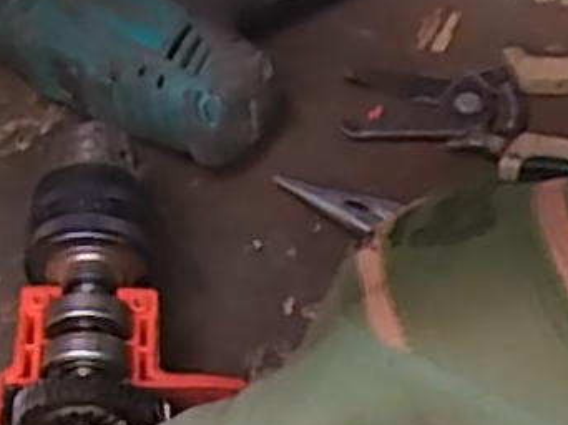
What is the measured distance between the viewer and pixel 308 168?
0.424 meters

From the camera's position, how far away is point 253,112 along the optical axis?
1.317ft

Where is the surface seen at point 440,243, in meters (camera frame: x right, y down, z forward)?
(0.037, 0.007, 0.255)

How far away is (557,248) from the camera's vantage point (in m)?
0.243

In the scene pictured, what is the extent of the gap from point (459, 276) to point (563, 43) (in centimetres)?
24.3

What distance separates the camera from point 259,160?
1.383ft

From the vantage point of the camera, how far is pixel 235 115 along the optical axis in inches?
15.50

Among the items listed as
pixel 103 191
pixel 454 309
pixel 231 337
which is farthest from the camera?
pixel 231 337

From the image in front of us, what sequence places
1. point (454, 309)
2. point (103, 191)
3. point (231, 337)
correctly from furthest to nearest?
point (231, 337) → point (103, 191) → point (454, 309)

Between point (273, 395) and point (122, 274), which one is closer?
point (273, 395)

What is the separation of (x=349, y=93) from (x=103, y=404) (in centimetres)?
19.6

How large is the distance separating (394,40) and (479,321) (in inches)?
10.16

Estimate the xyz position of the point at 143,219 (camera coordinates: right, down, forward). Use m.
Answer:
(-0.045, 0.002, 0.339)

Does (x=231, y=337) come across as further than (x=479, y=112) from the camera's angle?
No

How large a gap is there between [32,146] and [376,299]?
231mm

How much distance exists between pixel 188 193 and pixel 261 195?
0.029 m

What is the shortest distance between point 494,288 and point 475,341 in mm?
13

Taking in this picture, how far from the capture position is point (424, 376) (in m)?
0.234

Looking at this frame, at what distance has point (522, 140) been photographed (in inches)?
16.39

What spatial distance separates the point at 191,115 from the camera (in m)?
0.388

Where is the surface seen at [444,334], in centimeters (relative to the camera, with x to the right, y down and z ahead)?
(3.4, 2.6, 23.5)

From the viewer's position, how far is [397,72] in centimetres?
45.6

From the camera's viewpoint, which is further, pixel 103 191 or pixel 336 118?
pixel 336 118
